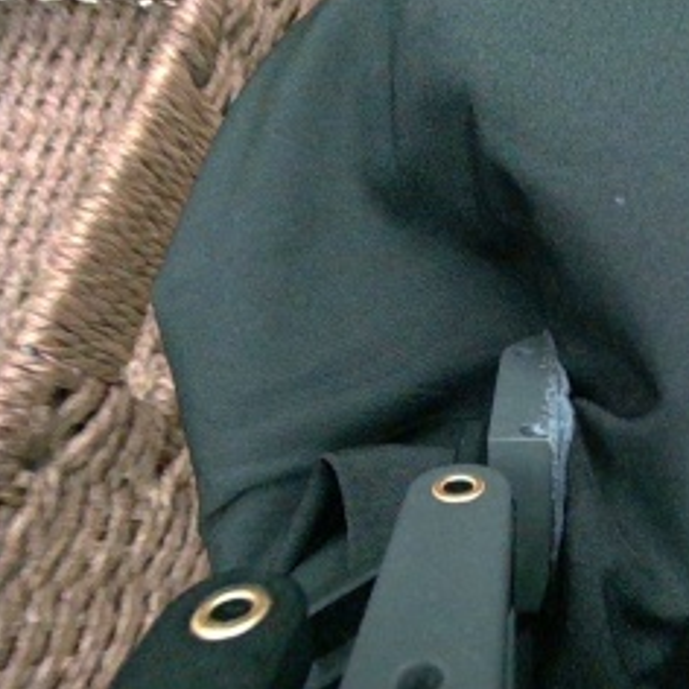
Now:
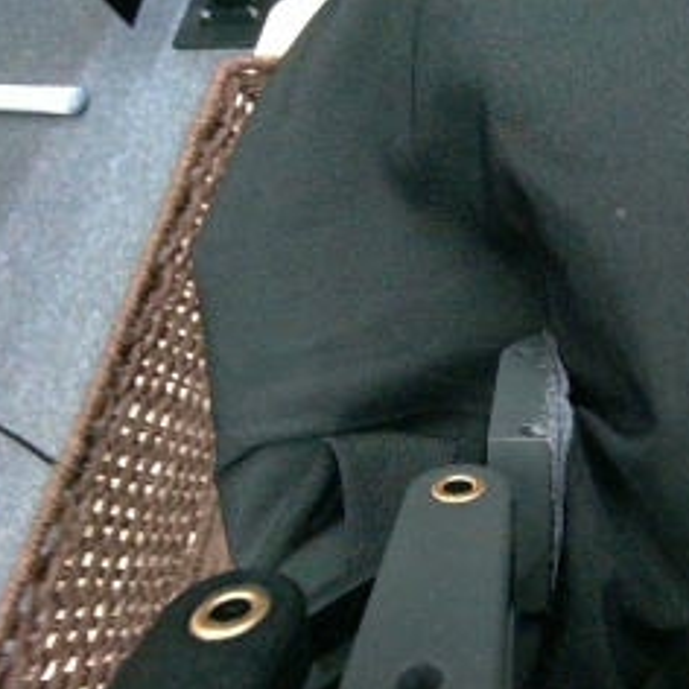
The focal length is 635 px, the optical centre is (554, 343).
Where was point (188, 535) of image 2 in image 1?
out of view
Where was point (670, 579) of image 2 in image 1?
moved
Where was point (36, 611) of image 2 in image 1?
out of view
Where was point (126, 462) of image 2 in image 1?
out of view
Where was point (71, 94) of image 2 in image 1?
out of view
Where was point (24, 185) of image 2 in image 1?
out of view
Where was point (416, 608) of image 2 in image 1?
on the gripper
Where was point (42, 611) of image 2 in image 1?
out of view
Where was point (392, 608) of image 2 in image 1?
on the gripper
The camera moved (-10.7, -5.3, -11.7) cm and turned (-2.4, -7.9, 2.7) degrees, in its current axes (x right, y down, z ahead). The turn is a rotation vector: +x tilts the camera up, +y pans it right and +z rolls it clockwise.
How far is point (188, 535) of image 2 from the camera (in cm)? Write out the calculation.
Same point in image 1: out of view, so can't triangulate
Estimated depth ≈ 39.1 cm
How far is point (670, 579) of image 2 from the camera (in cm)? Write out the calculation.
Same point in image 1: it moved, so can't triangulate
Estimated depth ≈ 8.4 cm
